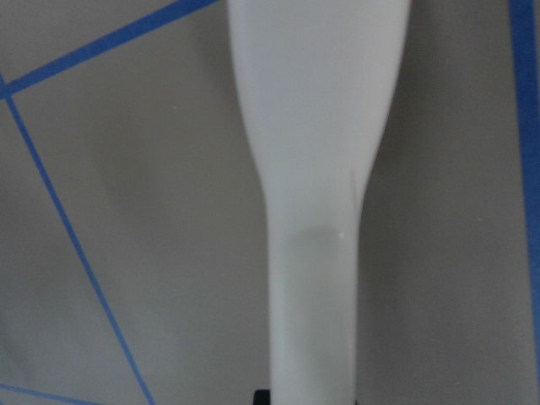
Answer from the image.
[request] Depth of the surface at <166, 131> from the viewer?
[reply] 29.8 centimeters
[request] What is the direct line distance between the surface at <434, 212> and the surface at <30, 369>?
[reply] 60.9 centimeters
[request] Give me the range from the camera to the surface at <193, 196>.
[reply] 31.3 centimeters
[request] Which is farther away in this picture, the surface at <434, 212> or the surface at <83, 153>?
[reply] The surface at <83, 153>
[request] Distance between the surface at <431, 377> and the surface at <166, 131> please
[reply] 27.0 centimeters
